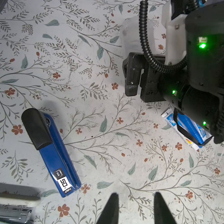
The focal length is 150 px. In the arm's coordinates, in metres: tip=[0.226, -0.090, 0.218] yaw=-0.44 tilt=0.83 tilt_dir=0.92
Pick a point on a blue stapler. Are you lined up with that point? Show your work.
Blue stapler: pixel (52, 154)
Going straight down, the gripper lands at: (110, 180)
Error right in the image ≈ -0.097 m
Error up in the image ≈ 0.040 m
Image right, in the arm's axes = (cos(yaw), sin(yaw)) = (cos(-0.44), sin(-0.44)) = (0.905, -0.426)
Image up, in the arm's axes = (-sin(yaw), cos(yaw)) = (0.426, 0.905)
Move = error right * image right + error up * image up = -0.097 * (0.905, -0.426) + 0.040 * (0.426, 0.905) = (-0.071, 0.078) m
Goal = tip + move = (0.226, -0.090) + (-0.071, 0.078) = (0.155, -0.012) m
Distance to move = sqrt((-0.071)^2 + 0.078^2) = 0.105 m
Lined up (within 0.02 m)? 0.105 >= 0.02, so no
